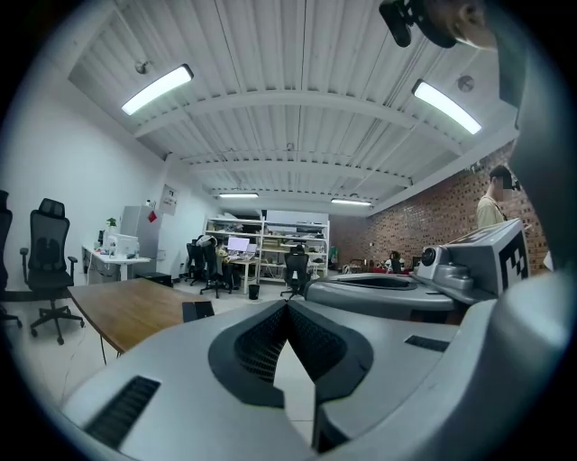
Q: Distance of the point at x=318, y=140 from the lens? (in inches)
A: about 78.8 in
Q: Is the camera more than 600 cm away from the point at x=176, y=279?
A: no
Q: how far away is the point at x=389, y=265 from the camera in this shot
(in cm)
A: about 239.4 cm
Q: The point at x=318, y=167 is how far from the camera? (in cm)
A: about 262.4 cm
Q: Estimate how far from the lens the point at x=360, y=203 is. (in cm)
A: about 345.7 cm
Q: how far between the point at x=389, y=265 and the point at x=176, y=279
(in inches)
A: about 187.0 in
